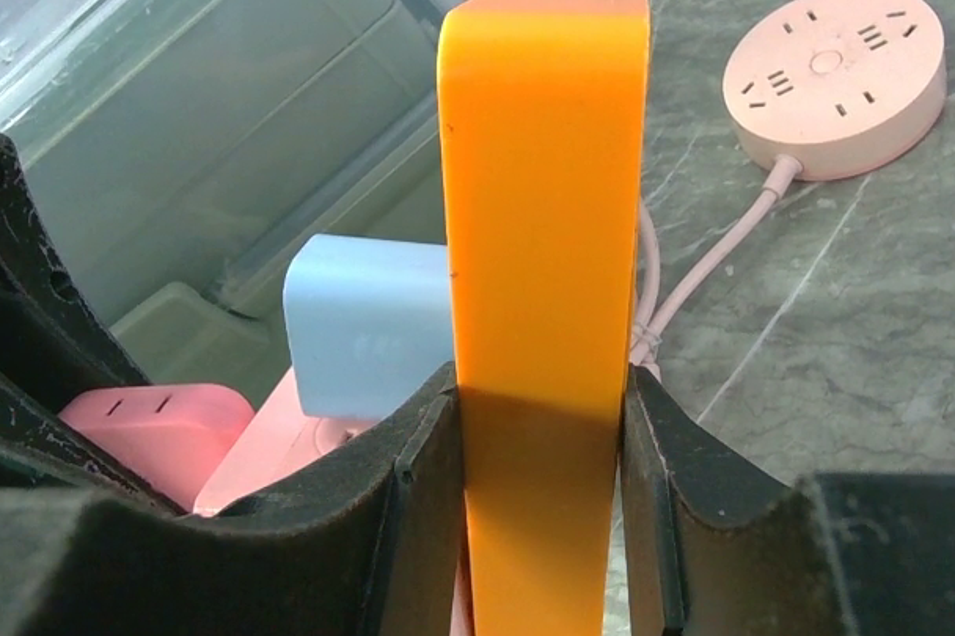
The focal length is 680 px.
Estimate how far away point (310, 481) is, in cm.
8.9
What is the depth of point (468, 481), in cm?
13.5
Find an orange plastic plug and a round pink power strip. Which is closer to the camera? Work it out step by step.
Orange plastic plug: pixel (544, 51), depth ≈ 9.6 cm
Round pink power strip: pixel (836, 66), depth ≈ 31.9 cm
Compare the depths: 9.6 < 31.9
Closer to the camera: orange plastic plug
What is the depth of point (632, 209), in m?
0.11
